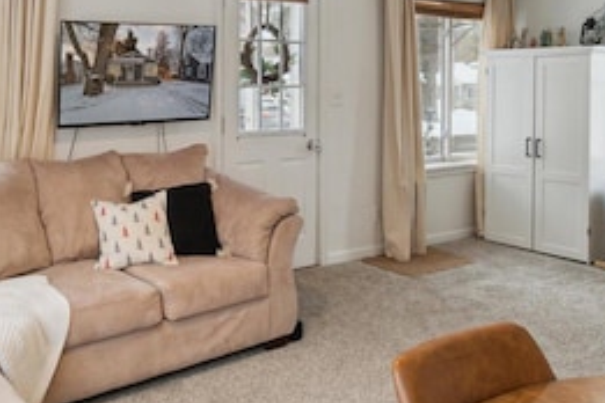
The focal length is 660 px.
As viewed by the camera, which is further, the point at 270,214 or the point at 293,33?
the point at 293,33

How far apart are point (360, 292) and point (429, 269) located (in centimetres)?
84

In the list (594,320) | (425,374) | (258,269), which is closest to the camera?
(425,374)

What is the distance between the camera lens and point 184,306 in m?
3.13

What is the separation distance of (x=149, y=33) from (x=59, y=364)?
2.11 metres

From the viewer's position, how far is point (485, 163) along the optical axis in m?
6.18

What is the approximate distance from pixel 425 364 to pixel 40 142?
2.83 meters

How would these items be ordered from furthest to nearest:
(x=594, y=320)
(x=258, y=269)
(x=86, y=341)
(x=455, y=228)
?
(x=455, y=228)
(x=594, y=320)
(x=258, y=269)
(x=86, y=341)

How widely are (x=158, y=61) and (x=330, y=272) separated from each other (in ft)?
6.79

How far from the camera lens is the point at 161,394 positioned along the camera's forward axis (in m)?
3.06

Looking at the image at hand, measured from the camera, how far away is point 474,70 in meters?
6.17

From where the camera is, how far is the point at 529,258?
18.9 ft

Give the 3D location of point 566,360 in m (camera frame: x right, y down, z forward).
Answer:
(1.28, 0.75, 3.74)

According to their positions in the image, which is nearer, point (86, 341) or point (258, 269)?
point (86, 341)

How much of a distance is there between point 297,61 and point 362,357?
230 centimetres

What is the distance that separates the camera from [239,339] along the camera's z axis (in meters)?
3.44

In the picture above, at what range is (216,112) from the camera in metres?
4.50

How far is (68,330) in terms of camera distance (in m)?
2.73

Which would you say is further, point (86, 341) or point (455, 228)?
point (455, 228)

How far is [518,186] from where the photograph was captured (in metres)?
5.99

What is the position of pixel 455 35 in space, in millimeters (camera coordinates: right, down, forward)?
(1340, -1515, 6026)

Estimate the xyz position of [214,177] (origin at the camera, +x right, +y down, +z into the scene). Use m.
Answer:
(-0.56, -0.16, 4.05)

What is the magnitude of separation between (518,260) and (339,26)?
2316 millimetres
